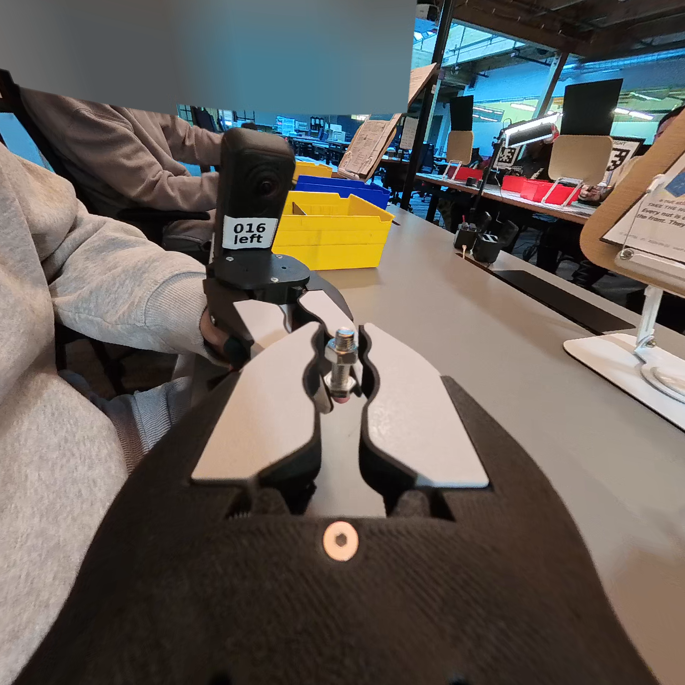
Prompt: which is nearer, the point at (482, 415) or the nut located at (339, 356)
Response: point at (482, 415)

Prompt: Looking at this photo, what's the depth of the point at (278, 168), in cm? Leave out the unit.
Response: 18.4

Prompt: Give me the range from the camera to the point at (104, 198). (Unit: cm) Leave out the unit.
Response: 86.2

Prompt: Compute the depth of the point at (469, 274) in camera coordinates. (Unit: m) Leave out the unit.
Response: 0.626

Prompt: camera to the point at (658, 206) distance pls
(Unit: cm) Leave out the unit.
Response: 31.0

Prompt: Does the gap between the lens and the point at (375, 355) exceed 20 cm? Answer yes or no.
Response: No

